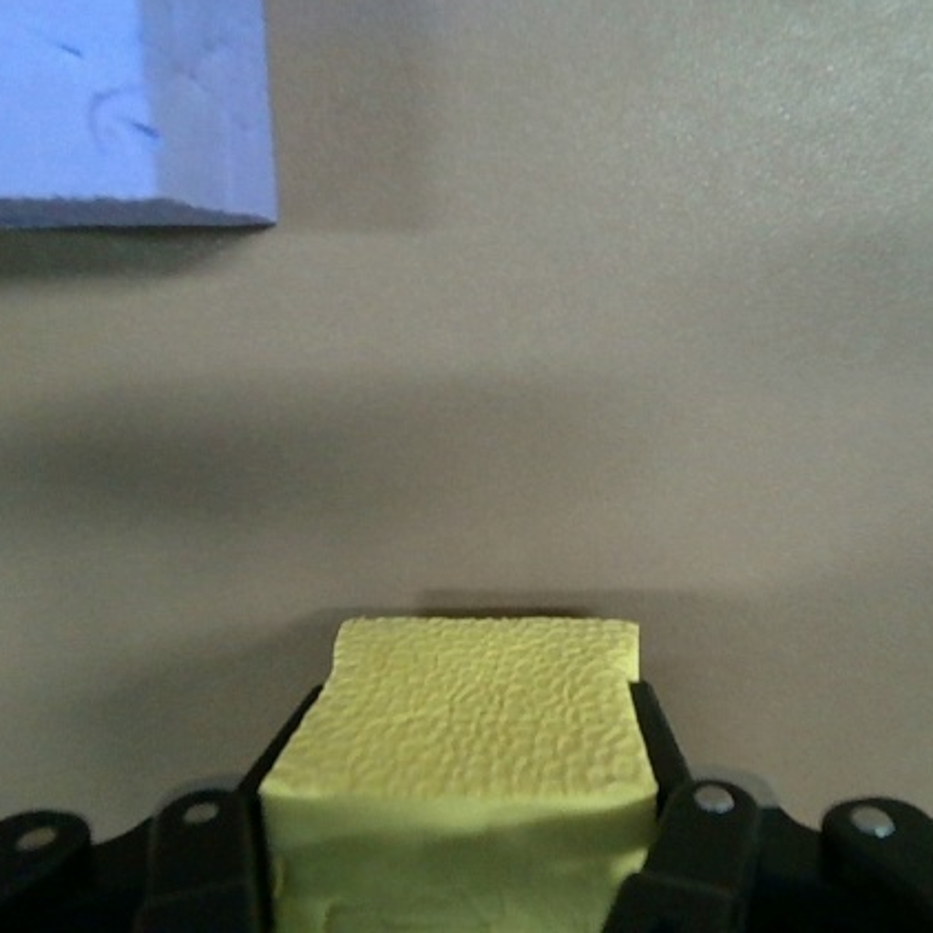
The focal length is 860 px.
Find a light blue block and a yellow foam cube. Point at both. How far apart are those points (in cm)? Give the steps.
Light blue block: at (49, 58), depth: about 11.6 cm
Yellow foam cube: at (460, 788), depth: about 11.5 cm
Gap in the image plane: about 11.4 cm
Depth gap = 11.6 - 11.5 = 0.1 cm
Total distance = sqrt(gap in the image plane^2 + depth gap^2) = sqrt(11.4^2 + 0.1^2) = 11.4 cm
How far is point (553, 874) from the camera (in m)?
0.114
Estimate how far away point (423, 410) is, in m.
0.181
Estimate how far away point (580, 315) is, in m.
0.177
